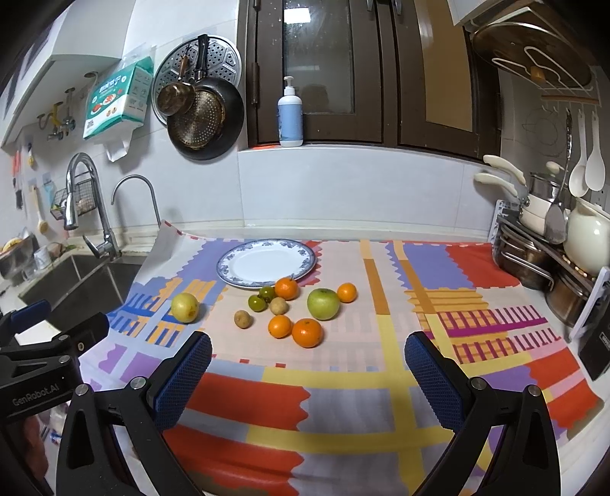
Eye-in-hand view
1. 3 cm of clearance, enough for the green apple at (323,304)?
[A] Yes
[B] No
[B] No
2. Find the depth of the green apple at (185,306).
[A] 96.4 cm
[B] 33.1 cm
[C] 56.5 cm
[B] 33.1 cm
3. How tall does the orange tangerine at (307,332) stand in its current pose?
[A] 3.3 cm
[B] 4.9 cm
[A] 3.3 cm
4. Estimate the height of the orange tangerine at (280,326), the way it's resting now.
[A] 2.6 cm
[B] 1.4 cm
[A] 2.6 cm
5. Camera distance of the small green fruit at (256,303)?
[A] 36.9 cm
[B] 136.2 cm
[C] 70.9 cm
[A] 36.9 cm
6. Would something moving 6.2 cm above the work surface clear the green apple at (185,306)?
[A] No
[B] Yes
[B] Yes
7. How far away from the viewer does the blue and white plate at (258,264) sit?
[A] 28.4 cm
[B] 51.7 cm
[B] 51.7 cm
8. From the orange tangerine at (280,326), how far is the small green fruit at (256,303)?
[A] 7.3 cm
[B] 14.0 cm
[A] 7.3 cm
